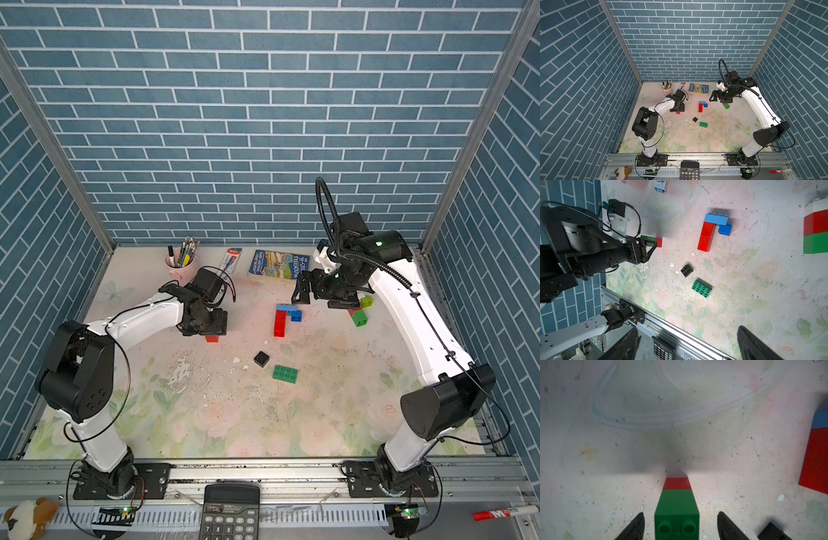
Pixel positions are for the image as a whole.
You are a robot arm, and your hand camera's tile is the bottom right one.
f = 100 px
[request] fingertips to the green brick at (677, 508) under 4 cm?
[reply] yes
